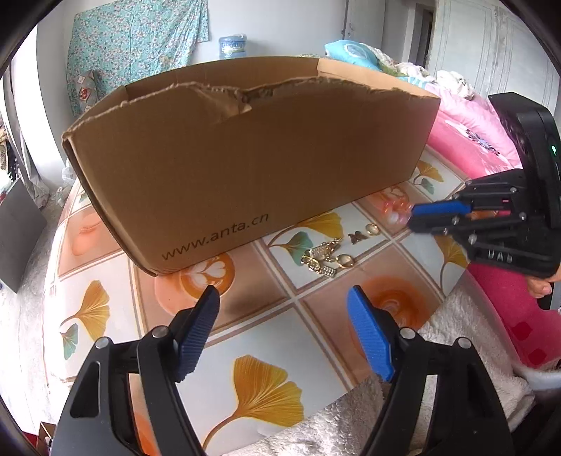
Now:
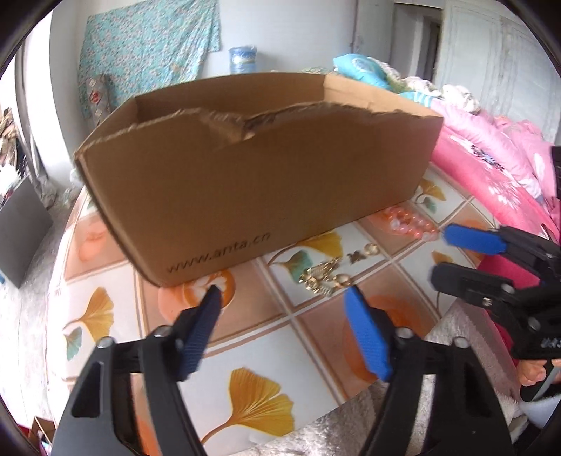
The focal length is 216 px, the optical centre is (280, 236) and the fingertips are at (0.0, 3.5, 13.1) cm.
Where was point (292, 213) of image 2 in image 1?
[290, 192]
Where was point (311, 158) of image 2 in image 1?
[310, 134]
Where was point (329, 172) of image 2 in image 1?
[327, 150]
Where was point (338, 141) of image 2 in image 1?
[336, 117]
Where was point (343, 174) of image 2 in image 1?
[341, 152]
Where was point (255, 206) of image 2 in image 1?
[252, 186]
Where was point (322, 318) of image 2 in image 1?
[327, 300]
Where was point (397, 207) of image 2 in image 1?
[395, 188]
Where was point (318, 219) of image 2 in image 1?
[317, 199]
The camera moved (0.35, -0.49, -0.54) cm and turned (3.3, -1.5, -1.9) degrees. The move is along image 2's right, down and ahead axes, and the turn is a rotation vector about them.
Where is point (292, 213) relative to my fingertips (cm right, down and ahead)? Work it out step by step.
Match in image 1: (290, 192)
Lens distortion: small
Corrected for the turn = (290, 192) rotated by (-3.3, 1.5, 1.9) degrees = (297, 205)
Shift in y = 205 - 213 = -8 px, too small to triangulate
Depth ~ 14.9 cm
Right of the camera = (x - centre x) * depth / focal length = (292 - 280) * 14.9 / 216 = 0.8 cm
Down from the camera = (y - centre y) * depth / focal length = (213 - 236) * 14.9 / 216 = -1.6 cm
From the fingertips = (right, down, depth) - fingertips = (0.8, -1.6, 14.9) - (0.0, 3.5, 13.1) = (0.8, -5.1, 1.8) cm
Between the fingers? no
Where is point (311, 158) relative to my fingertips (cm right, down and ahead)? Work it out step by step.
Match in image 1: (310, 134)
Lens distortion: small
Corrected for the turn = (310, 134) rotated by (-3.3, 1.5, 1.9) degrees = (318, 150)
Shift in y = 150 - 158 = -8 px, too small to triangulate
Depth ~ 12.0 cm
Right of the camera ~ 1.8 cm
Down from the camera ~ -4.6 cm
From the fingertips = (right, down, depth) - fingertips = (1.8, -4.6, 12.0) - (0.0, 3.5, 13.1) = (1.8, -8.1, -1.1) cm
Between the fingers? no
